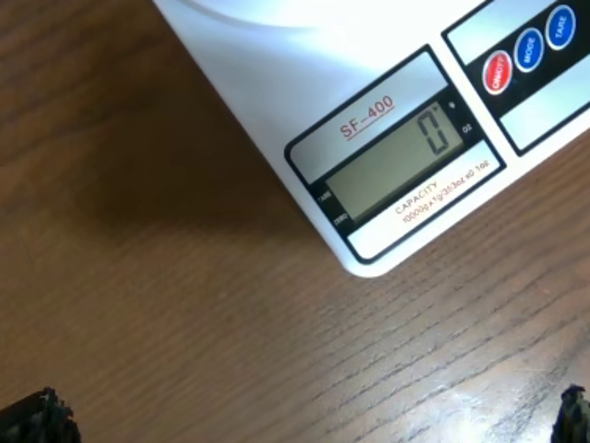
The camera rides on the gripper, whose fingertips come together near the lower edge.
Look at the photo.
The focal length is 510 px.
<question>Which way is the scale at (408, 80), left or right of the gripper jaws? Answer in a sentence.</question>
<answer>To reach the scale, the hand has to go right.</answer>
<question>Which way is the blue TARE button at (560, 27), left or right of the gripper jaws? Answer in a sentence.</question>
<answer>To reach the blue TARE button at (560, 27), the hand has to go right.</answer>
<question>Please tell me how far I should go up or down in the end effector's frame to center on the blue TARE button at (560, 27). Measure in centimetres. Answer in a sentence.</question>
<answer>In the tool frame, the vertical correction needed to align with the blue TARE button at (560, 27) is 6.3 centimeters up.</answer>
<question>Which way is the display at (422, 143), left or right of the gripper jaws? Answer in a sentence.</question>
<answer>To reach the display at (422, 143), the hand has to go right.</answer>
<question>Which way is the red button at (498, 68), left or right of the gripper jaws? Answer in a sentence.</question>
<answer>To reach the red button at (498, 68), the hand has to go right.</answer>
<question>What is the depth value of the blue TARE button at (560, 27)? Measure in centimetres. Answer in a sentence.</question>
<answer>The z-distance from the camera to the blue TARE button at (560, 27) is 19.0 centimeters.</answer>
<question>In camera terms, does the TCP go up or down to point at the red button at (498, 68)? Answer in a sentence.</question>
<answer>In my own camera frame, to point at the red button at (498, 68) I have to go up.</answer>
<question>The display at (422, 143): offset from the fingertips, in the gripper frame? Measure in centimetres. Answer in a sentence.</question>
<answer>In the end effector's own frame, reaching the display at (422, 143) takes a move of 4.1 centimeters right, 2.3 centimeters up and 12.1 centimeters forward.</answer>
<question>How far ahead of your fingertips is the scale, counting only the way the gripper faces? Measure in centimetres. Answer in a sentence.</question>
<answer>The forward offset of the scale from the gripper's fingertips along the tool axis is 12.8 centimeters.</answer>
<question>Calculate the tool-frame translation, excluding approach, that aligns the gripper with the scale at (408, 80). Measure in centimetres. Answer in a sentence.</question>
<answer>To center the scale at (408, 80) on the tool axis, the gripper moves 3.5 centimeters right and 4.5 centimeters up.</answer>
